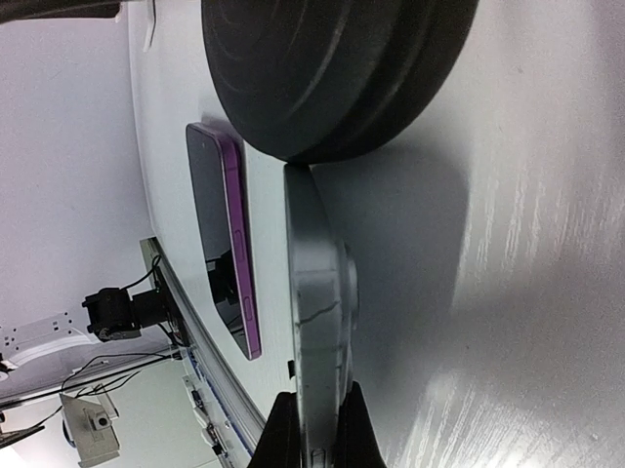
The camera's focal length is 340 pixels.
Give me the range from the camera to the surface at (217, 43).
[A] 106 mm
[B] 211 mm
[C] 419 mm
A
Depth estimate for the surface at (410, 209), please.
[A] 51 mm
[B] 159 mm
[C] 75 mm
[D] 109 mm
C
Estimate the camera's range to the surface at (87, 72).
[A] 195 mm
[B] 317 mm
[C] 120 mm
[D] 515 mm
D
Guess how far the surface at (54, 270) is from the lens.
[A] 134 mm
[B] 593 mm
[C] 281 mm
[D] 64 mm
B
The surface at (492, 363) is how far from the camera?
[A] 24 mm
[B] 63 mm
[C] 39 mm
[D] 101 mm
B
I'd like the distance from the camera to the surface at (279, 202).
[A] 256 mm
[B] 130 mm
B
Find the depth of the surface at (141, 16).
[A] 218 mm
[B] 354 mm
[C] 82 mm
[D] 134 mm
B
